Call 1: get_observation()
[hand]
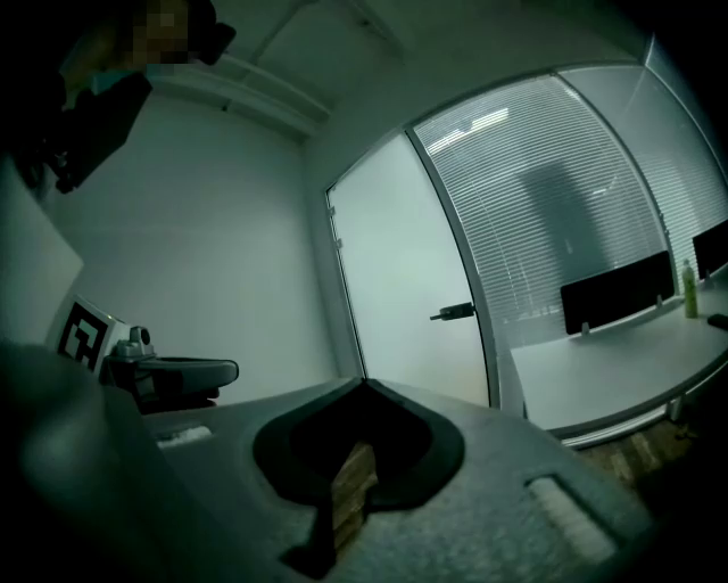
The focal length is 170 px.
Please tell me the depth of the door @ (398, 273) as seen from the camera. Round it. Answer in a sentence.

The door @ (398, 273) sits about 1.1 metres away.

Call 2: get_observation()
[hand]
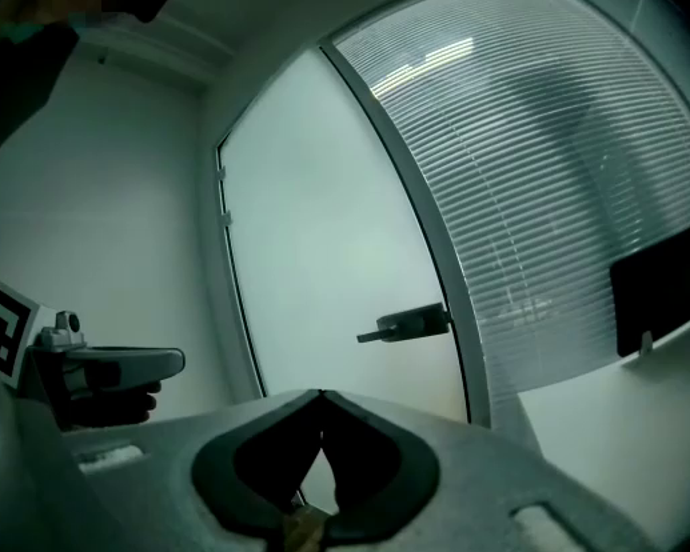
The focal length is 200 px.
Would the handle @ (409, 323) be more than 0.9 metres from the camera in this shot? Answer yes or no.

no

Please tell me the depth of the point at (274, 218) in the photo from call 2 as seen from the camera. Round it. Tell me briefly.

Estimated at 0.8 metres.

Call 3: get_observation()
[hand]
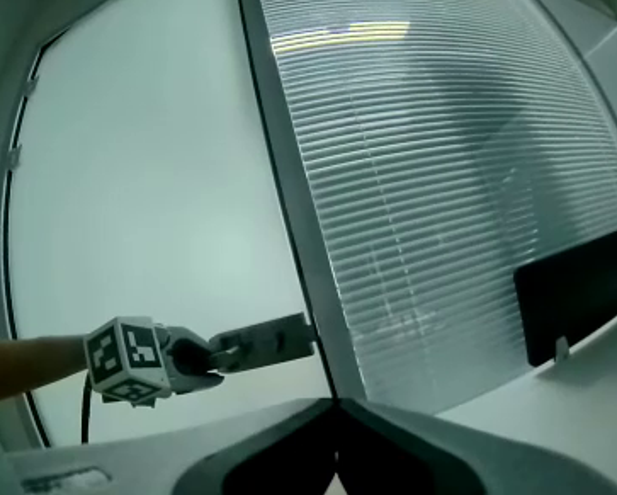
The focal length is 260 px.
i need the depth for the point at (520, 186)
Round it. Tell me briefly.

Roughly 0.5 metres from the viewpoint.

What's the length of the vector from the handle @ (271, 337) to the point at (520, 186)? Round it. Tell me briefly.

Roughly 0.7 metres.

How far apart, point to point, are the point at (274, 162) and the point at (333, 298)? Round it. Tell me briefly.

Close to 0.3 metres.

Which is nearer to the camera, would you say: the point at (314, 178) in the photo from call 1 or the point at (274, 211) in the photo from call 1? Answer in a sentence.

The point at (274, 211) in the photo from call 1 is closer to the camera.

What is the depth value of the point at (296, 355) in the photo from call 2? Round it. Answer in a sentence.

The point at (296, 355) in the photo from call 2 sits about 0.7 metres away.

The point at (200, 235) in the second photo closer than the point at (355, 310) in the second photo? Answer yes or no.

no

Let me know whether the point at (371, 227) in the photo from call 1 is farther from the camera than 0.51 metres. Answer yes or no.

yes

